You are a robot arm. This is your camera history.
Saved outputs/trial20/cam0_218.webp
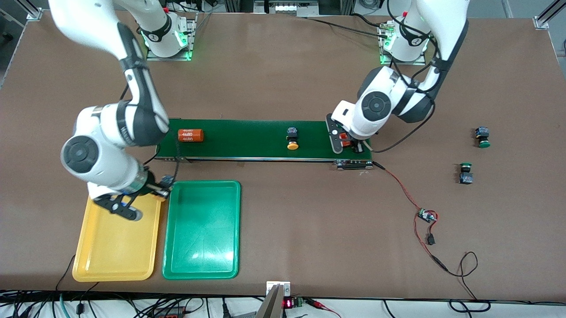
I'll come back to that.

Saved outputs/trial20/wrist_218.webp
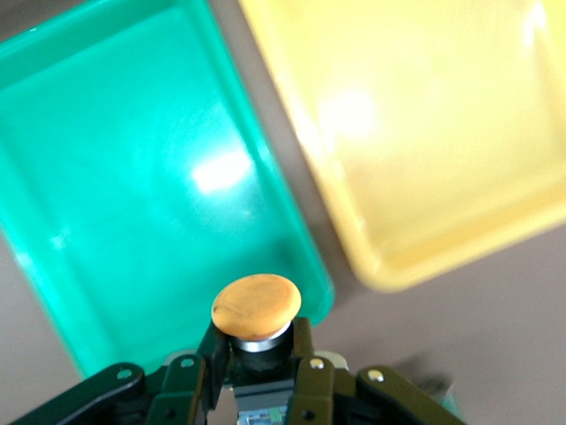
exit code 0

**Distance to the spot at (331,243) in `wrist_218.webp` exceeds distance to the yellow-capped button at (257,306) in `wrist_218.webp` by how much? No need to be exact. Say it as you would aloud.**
Seven inches.

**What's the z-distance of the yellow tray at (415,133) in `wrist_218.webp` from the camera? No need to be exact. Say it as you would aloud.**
Twelve inches.

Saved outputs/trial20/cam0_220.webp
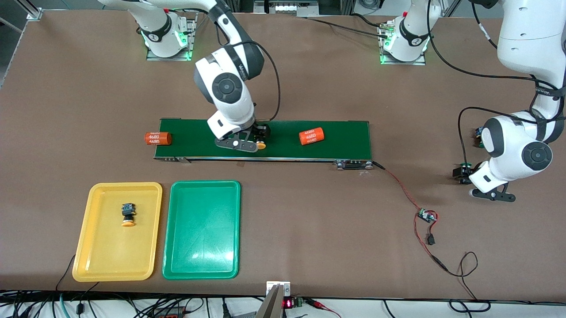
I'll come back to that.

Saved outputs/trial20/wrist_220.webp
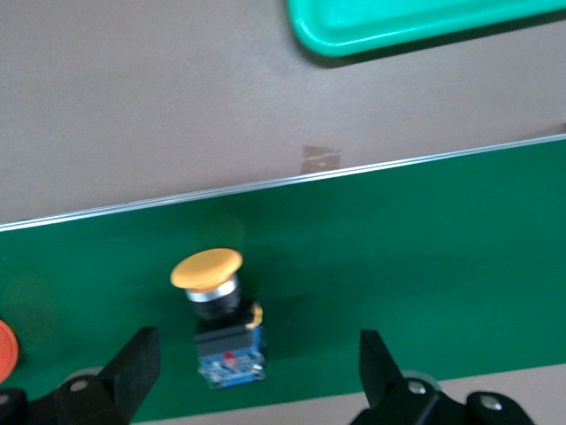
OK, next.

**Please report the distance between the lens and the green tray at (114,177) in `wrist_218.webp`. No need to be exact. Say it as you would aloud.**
Thirteen inches.

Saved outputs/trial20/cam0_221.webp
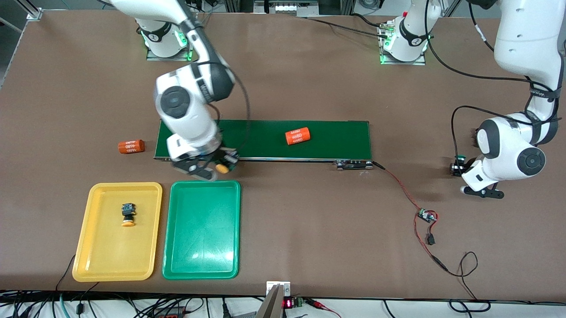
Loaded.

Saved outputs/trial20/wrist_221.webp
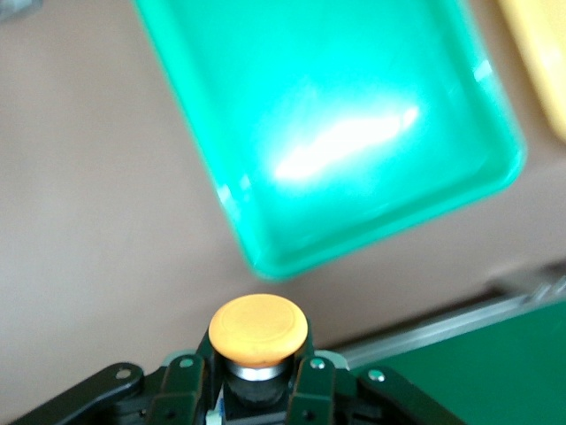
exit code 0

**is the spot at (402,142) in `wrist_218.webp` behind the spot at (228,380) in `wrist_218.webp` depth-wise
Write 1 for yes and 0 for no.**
1

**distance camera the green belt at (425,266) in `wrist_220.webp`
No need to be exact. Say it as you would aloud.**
Eight inches.

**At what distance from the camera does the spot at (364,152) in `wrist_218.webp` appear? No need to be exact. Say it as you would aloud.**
Thirteen inches.

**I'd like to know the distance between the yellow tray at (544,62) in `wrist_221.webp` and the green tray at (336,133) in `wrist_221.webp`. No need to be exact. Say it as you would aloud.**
Seven inches.

